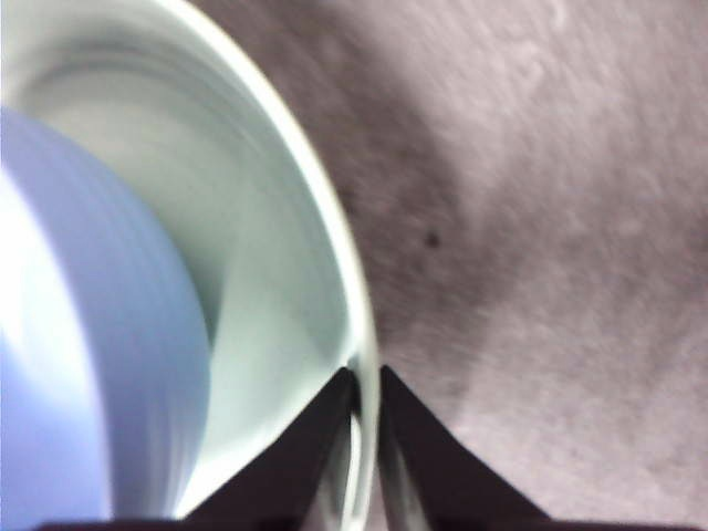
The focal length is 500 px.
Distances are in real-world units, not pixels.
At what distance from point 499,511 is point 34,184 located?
0.291 ft

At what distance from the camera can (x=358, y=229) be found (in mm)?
129

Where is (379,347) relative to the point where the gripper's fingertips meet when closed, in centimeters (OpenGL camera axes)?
(0.4, 0.7, -1.0)

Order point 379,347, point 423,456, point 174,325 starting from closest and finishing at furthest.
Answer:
point 423,456 → point 174,325 → point 379,347

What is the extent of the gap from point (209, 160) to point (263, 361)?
0.057 meters

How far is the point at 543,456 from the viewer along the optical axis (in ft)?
0.408

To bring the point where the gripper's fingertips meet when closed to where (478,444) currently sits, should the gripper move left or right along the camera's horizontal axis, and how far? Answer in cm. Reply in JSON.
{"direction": "right", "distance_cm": 2.9}

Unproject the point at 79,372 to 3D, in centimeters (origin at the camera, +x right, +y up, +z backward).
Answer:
(-8.3, -3.2, -14.7)

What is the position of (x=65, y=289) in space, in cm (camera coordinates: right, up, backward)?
(-4.9, -0.4, -8.3)

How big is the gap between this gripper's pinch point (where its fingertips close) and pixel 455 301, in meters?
0.030

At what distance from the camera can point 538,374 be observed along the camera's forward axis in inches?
4.78

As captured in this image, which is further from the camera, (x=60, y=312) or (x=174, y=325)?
(x=60, y=312)

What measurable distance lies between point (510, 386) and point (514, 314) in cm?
1.8

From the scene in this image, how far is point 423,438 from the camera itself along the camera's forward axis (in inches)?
3.40

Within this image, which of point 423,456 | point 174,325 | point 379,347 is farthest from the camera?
point 379,347

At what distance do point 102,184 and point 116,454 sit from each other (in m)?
0.062

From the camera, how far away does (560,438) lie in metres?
0.122

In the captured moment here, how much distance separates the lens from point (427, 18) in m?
0.116

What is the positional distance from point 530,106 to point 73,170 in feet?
0.317

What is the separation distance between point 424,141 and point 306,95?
3.3cm

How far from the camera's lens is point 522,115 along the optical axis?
11.3 cm

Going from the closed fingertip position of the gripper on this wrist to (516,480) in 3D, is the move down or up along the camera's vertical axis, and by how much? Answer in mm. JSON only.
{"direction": "down", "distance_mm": 26}

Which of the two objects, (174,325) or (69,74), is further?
(69,74)

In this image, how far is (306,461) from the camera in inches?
3.15

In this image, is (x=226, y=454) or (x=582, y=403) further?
(x=226, y=454)

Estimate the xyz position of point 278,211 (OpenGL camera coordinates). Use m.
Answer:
(-0.022, 0.014, -0.130)

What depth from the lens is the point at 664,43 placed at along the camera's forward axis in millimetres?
102
